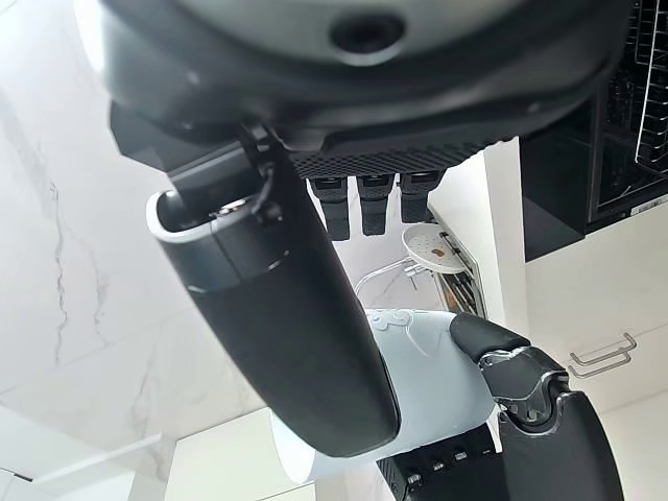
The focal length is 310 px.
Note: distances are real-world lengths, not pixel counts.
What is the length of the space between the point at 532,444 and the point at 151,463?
123.6 cm

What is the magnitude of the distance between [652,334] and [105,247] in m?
1.245

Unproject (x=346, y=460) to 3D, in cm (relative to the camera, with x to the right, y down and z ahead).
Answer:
(0.7, 10.2, 16.0)

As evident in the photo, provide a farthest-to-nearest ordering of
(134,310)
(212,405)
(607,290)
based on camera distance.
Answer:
(212,405)
(134,310)
(607,290)

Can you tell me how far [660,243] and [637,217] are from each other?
0.099 m

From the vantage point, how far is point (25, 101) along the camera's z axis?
0.570 meters

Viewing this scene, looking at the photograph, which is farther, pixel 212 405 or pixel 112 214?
pixel 212 405

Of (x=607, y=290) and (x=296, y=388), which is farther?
(x=607, y=290)

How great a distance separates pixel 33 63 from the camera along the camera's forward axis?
1.787ft

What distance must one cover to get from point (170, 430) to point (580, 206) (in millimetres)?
1237

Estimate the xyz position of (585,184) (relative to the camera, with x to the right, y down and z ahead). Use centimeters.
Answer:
(34.1, -10.4, 42.6)

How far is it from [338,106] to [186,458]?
1.133 meters

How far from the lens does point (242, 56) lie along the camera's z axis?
0.041 m

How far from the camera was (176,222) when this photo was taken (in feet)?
0.194

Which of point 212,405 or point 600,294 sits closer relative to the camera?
point 600,294

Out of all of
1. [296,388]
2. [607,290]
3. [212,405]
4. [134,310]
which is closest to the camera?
[296,388]

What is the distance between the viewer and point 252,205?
2.18 inches

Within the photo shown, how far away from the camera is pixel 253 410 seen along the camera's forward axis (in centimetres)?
100.9

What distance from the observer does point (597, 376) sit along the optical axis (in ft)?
2.554

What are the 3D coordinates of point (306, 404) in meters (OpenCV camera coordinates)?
(-0.007, 0.037, 0.080)

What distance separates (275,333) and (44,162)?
81.5 centimetres

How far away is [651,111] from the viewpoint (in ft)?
1.248

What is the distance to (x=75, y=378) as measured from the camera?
2.903 ft
